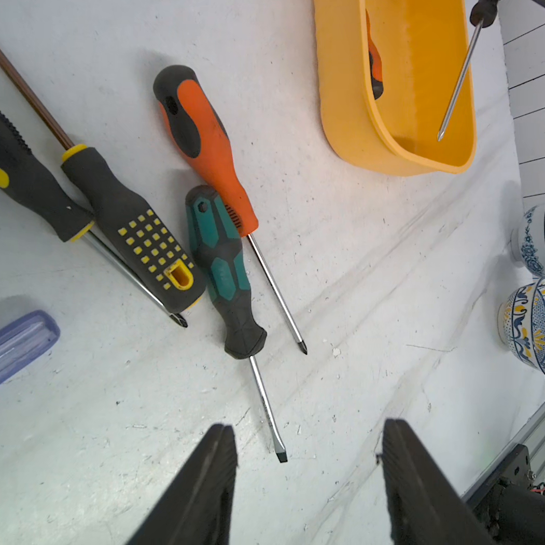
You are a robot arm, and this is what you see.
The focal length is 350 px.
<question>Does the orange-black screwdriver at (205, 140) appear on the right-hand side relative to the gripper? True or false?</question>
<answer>false</answer>
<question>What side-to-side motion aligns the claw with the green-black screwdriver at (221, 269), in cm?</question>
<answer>Looks like 4 cm left.</answer>
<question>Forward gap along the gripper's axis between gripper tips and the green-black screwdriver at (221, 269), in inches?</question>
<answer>4 in along the approach axis.</answer>
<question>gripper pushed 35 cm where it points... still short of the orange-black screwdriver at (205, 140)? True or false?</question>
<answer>false</answer>
